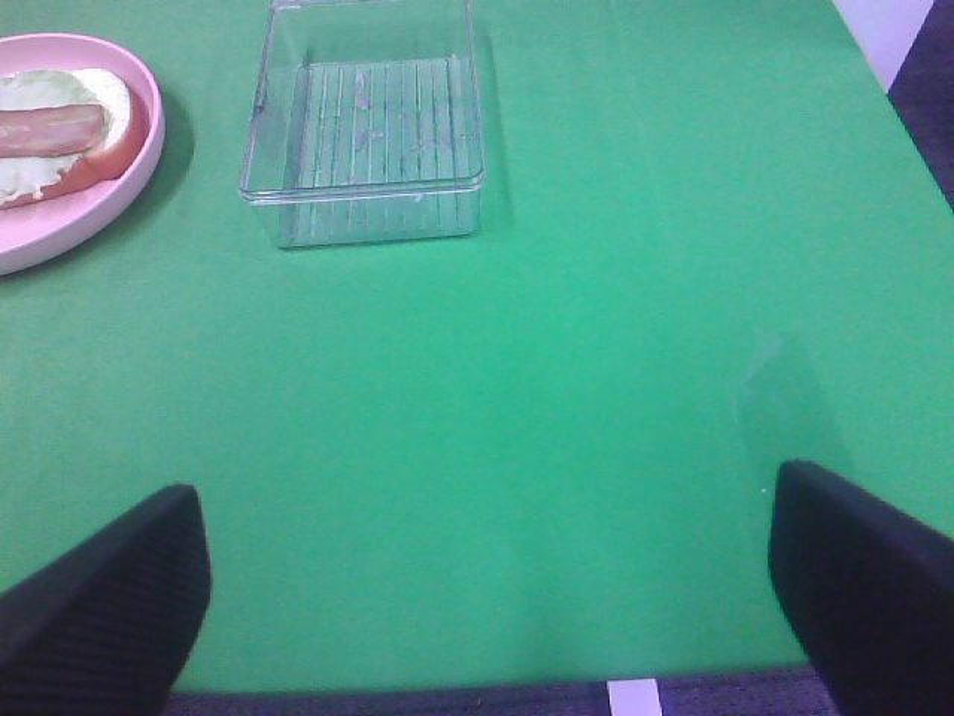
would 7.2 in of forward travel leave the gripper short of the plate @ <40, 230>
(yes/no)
yes
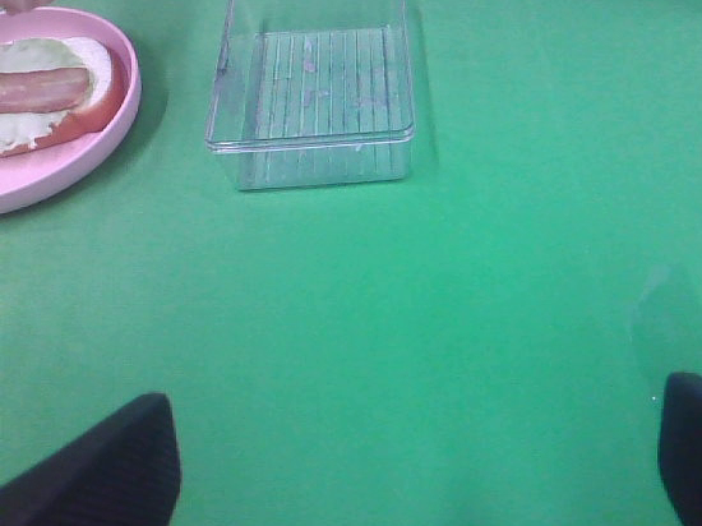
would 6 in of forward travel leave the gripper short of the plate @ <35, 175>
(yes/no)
yes
